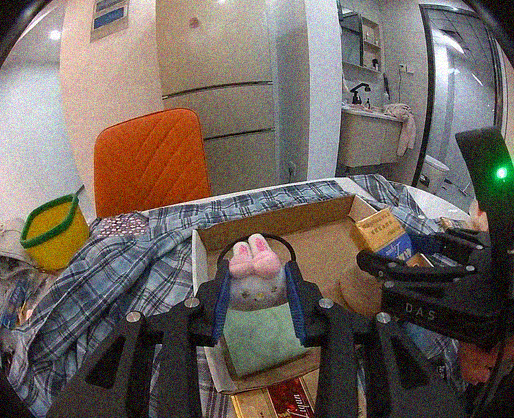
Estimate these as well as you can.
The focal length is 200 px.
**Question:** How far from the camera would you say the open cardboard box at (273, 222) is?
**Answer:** I'd say 0.261 m.

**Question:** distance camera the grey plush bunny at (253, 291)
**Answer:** Around 0.105 m.

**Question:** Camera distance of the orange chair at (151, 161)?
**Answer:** Looks like 0.403 m.

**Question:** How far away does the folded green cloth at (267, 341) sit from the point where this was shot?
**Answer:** The camera is 0.147 m from the folded green cloth at (267, 341).

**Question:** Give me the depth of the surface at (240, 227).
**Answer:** Approximately 0.250 m.

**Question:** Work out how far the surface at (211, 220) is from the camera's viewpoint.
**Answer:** The depth is 0.301 m.

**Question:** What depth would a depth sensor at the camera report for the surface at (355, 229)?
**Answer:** Close to 0.167 m.

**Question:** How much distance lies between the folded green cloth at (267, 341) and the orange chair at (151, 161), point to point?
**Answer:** That's roughly 0.430 m.

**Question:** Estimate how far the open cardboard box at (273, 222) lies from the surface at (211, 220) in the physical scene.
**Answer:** About 0.100 m apart.

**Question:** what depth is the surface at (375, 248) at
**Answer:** Its depth is about 0.150 m.

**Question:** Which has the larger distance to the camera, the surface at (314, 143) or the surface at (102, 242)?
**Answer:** Looks like the surface at (314, 143).

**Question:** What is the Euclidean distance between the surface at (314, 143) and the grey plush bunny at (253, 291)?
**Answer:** Approximately 1.176 m.

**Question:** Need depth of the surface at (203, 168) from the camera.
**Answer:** Roughly 0.405 m from the viewpoint.

